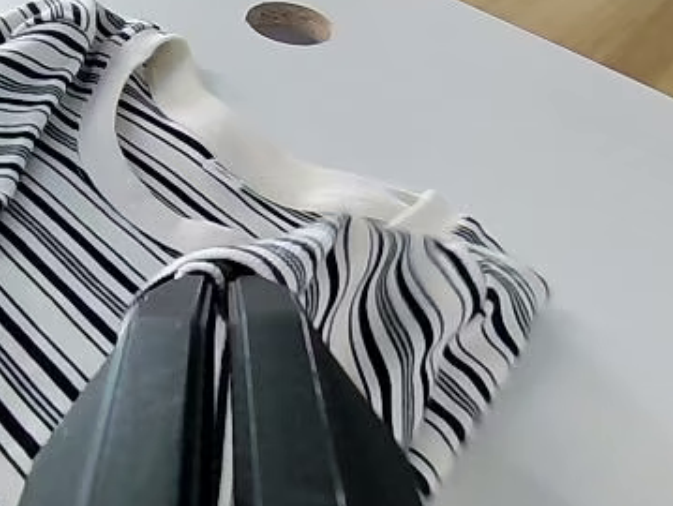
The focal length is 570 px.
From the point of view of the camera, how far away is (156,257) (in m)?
0.183

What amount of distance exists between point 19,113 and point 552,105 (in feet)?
0.886

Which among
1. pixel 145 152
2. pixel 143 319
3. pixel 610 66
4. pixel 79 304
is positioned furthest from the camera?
pixel 610 66

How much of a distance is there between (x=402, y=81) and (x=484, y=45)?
81 mm

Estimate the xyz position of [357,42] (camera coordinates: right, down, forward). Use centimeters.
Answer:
(1.1, -12.1, 33.3)

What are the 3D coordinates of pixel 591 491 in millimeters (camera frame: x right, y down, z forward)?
(71, 68, 179)

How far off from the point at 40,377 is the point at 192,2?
0.250 m

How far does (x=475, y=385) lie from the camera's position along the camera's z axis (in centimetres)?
18.1

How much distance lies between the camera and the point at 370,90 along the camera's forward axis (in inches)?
11.85

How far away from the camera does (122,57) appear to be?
23.9 centimetres

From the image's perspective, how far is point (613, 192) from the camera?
28.9 centimetres

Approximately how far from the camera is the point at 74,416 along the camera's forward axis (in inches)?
2.46

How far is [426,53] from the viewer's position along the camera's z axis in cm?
34.3

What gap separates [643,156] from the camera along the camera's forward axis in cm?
31.9

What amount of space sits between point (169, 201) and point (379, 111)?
12.9cm

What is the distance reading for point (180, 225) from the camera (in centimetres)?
19.5

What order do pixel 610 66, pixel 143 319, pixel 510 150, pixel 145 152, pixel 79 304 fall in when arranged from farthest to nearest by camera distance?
pixel 610 66
pixel 510 150
pixel 145 152
pixel 79 304
pixel 143 319

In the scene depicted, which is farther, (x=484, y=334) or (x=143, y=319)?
(x=484, y=334)

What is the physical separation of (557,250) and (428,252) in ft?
0.276

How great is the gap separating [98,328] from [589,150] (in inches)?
9.98

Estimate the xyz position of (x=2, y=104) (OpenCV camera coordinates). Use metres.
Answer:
(-0.129, -0.058, 0.203)
